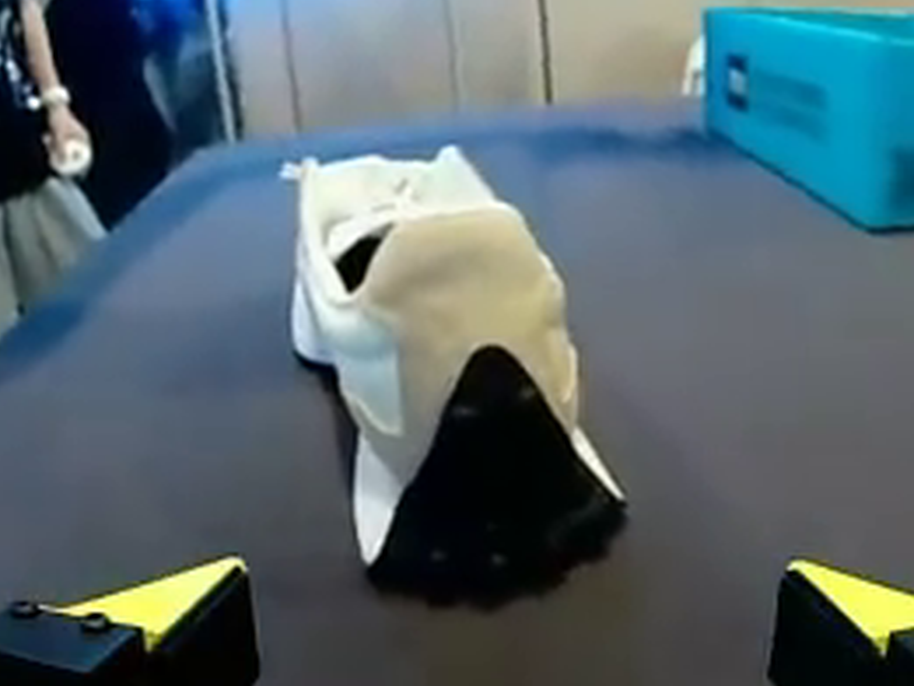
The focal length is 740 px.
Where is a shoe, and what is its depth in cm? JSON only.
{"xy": [425, 278], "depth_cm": 20.6}
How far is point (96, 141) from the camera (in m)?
1.78
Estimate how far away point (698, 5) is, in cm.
200.8
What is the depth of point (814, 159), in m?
0.56
